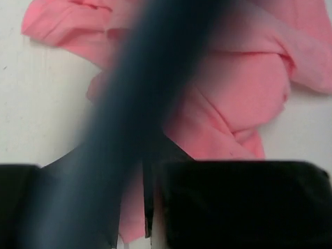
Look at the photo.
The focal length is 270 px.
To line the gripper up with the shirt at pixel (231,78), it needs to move 9 centimetres right.
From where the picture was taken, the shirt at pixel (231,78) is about 26 centimetres away.
